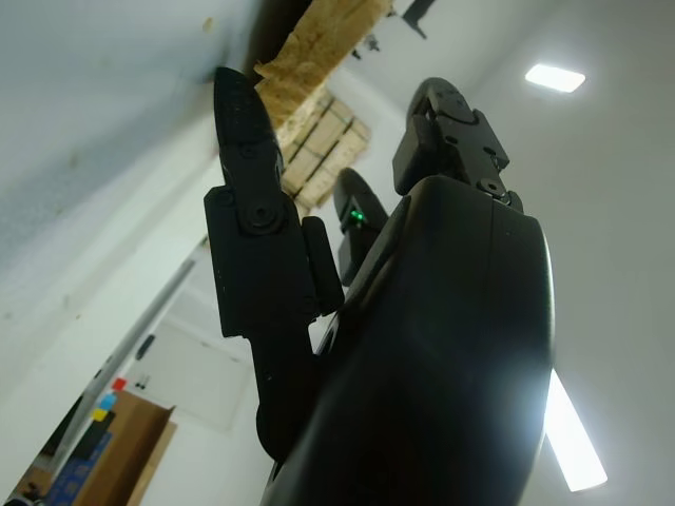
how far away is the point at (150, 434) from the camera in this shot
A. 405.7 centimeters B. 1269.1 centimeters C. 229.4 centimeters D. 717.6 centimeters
C

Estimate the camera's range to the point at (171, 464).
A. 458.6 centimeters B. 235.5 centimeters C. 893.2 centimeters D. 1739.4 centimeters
B

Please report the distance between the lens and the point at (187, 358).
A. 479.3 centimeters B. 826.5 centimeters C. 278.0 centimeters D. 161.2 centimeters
C

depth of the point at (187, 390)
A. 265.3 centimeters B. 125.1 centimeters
A

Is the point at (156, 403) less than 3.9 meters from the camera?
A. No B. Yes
B

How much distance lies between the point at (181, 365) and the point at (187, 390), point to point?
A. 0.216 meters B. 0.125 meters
A

